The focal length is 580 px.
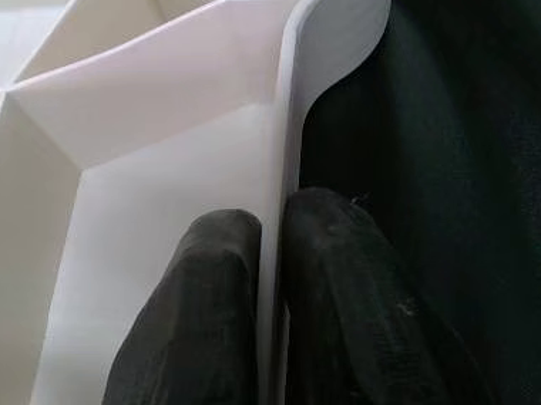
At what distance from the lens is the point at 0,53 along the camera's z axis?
0.153m

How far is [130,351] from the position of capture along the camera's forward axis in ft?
0.215

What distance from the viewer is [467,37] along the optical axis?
0.142 metres

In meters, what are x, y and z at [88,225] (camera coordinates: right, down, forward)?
(-0.044, 0.006, 0.138)

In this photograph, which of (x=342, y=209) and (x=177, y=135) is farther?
(x=177, y=135)

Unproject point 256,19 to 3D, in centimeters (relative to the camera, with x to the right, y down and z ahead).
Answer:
(-0.3, -3.5, 10.9)

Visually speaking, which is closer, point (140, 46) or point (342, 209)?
point (342, 209)

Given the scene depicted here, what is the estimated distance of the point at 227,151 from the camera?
12.6cm

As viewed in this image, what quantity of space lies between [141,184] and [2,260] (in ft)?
0.120

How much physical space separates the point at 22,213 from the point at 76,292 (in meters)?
0.023

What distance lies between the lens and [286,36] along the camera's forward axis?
10.1cm

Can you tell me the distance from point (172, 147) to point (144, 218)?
0.018m

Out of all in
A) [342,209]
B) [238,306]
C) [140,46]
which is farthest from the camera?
[140,46]

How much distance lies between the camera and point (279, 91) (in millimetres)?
114

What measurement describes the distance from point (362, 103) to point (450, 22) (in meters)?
0.032

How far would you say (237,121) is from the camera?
12.6 centimetres

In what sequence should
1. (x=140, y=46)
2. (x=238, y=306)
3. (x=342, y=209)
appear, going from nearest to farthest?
(x=238, y=306) → (x=342, y=209) → (x=140, y=46)

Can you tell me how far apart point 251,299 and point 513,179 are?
74mm

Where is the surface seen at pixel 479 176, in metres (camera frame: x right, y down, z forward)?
(0.044, -0.006, 0.126)

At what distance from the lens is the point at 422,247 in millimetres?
120

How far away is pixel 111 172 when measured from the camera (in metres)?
0.144

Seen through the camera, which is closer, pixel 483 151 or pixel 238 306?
pixel 238 306
